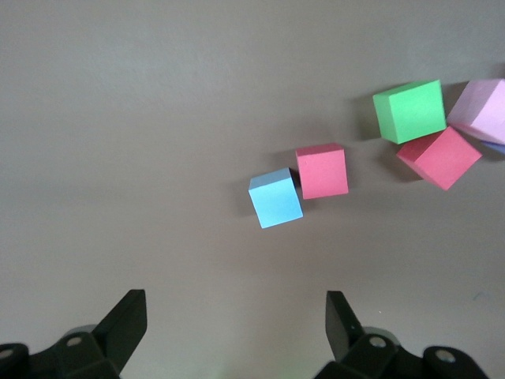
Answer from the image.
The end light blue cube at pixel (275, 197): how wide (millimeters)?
~61 millimeters
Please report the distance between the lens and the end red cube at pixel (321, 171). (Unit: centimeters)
~40.6 centimeters
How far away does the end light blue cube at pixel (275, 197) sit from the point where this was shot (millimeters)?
~416 millimeters
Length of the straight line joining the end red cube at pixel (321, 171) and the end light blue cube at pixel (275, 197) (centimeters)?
~7.0 centimeters
